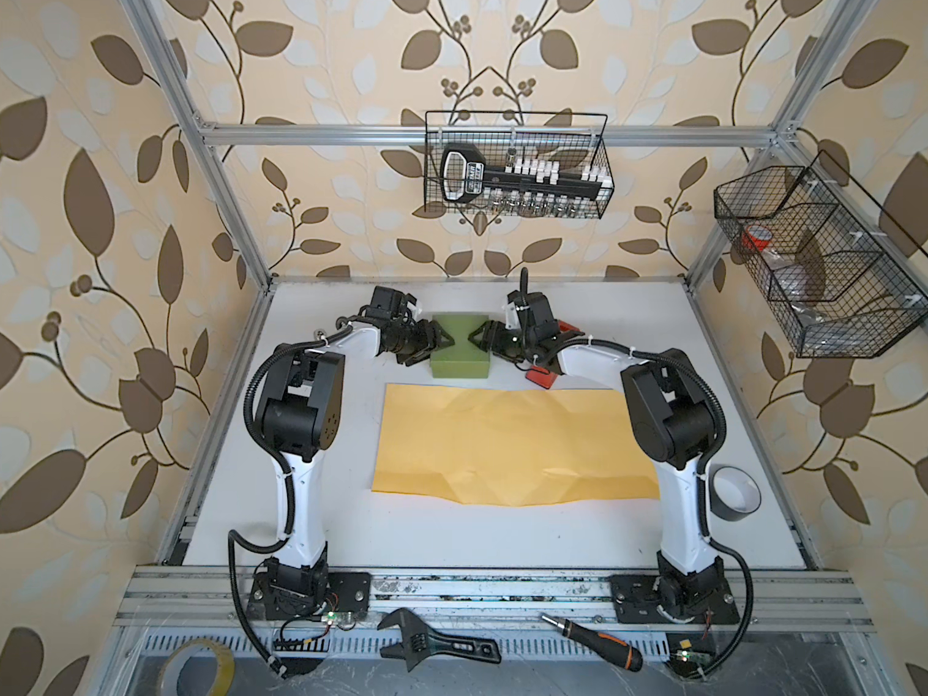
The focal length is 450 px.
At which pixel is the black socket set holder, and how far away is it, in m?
(466, 174), 0.853 m
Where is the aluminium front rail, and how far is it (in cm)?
(507, 608), 75.0 cm
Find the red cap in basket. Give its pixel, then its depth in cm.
(759, 240), 81.9 cm
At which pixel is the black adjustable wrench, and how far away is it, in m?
(415, 641), 0.707 m
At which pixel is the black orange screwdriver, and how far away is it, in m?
(602, 644), 0.693 m
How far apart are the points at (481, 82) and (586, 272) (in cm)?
58.6
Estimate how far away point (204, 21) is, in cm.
79.8
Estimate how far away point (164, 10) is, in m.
0.783
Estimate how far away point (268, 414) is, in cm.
57.4
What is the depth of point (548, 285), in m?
1.216
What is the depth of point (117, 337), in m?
0.735
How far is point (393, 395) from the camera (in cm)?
100.6
